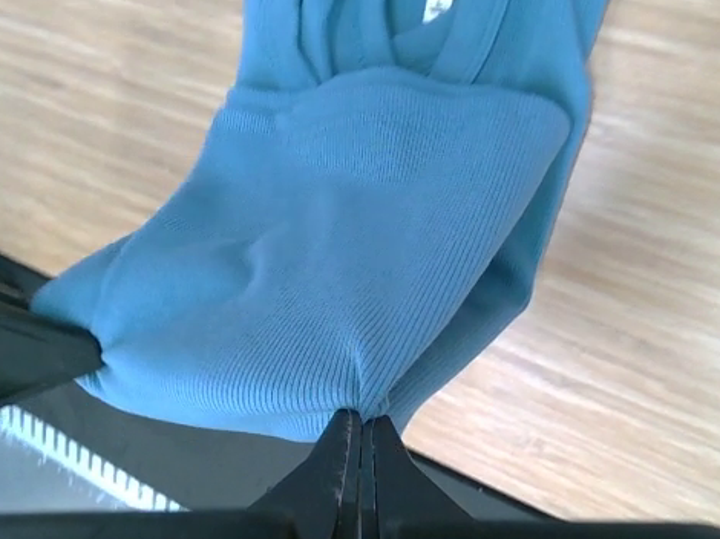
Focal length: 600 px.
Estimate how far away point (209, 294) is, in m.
0.190
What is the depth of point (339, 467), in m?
0.102
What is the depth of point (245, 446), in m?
0.345
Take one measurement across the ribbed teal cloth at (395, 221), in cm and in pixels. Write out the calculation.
Actual size ≈ 15.9 cm
Endpoints: (223, 105), (521, 307)
Size in the image = √((521 - 223)² + (307 - 105)²) = 360 px
